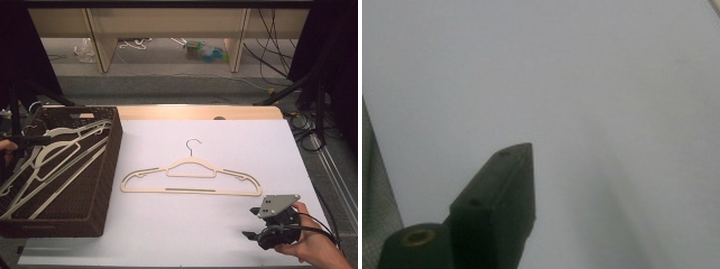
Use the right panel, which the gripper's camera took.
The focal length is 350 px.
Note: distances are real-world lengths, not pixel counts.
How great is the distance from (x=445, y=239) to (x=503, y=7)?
16.3cm

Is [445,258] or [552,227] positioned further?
[552,227]

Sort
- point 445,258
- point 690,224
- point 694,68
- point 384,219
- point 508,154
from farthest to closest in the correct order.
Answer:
point 384,219 → point 694,68 → point 690,224 → point 508,154 → point 445,258

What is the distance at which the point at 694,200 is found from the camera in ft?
0.506

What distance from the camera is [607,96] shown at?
0.584ft

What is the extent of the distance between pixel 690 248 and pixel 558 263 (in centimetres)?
5.8

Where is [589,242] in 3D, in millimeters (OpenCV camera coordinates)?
(22, 48, 153)

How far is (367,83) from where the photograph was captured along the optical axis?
7.59 inches

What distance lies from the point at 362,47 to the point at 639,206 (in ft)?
0.535

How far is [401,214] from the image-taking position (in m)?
0.166

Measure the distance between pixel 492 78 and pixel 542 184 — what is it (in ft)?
0.202

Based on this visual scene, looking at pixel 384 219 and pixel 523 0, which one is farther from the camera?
pixel 384 219

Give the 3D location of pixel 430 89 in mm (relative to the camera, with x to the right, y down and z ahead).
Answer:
(-54, -22, 189)

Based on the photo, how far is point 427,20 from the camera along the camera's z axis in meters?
0.204

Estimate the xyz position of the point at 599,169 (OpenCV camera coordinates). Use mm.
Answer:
(28, 17, 165)

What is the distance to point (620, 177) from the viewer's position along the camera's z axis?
0.162 m

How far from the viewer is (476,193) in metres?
0.076

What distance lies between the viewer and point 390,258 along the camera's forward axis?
2.56 inches

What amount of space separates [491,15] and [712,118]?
0.432 ft

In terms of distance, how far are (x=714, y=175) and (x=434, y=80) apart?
0.147 m

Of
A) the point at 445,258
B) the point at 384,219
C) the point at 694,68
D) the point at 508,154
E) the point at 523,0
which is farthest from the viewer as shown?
the point at 384,219

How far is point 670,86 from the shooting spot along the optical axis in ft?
0.580
